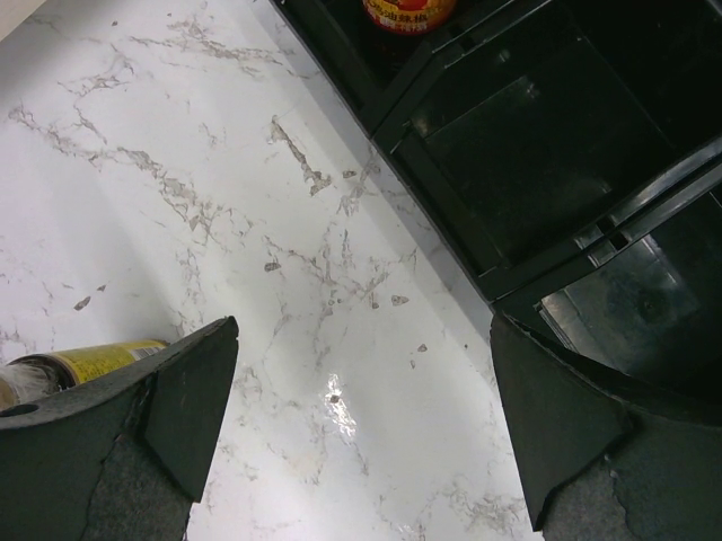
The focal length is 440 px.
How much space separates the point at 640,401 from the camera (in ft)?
0.250

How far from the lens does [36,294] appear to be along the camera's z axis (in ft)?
0.954

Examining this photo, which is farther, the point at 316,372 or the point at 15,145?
the point at 15,145

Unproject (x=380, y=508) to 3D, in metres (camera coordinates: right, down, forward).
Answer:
(0.008, 0.145, 0.269)

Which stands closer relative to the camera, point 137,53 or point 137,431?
point 137,431

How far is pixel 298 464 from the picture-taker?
0.274 meters

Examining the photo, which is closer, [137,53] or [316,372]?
[316,372]

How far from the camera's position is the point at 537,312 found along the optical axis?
236 mm

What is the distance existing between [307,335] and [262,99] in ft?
0.538

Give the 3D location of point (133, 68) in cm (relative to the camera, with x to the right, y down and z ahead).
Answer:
(-16.5, -14.4, 30.9)

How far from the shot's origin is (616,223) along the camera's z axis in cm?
20.7

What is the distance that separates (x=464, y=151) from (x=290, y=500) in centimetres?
24.9

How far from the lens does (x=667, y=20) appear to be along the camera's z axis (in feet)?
0.802

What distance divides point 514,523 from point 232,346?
0.222m

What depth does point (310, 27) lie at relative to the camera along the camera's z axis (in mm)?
273

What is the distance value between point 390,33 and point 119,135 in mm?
196

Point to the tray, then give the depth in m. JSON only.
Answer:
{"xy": [530, 169], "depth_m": 0.291}

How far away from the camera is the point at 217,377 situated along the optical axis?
0.129m
